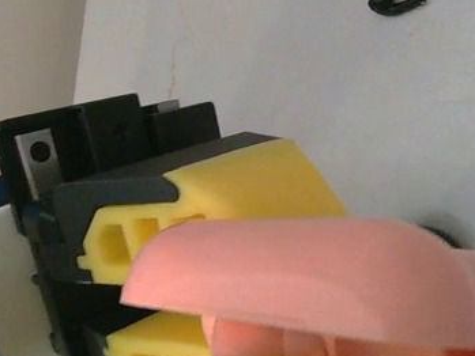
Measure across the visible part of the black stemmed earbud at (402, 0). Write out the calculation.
Real size ≈ 3.2 cm
Opposite edges: (368, 0), (426, 0)
Size in pixels = 426 - 368 = 58 px
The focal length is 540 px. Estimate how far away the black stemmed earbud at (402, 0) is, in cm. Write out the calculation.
Depth = focal length * real size / size in pixels = 540 * 3.2 / 58 = 29.8 cm
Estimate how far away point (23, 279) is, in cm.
15.7
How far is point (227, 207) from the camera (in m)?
0.104
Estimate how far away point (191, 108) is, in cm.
17.2
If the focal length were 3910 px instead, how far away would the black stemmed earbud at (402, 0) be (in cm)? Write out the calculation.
Depth = focal length * real size / size in pixels = 3910 * 3.2 / 58 = 215.7 cm
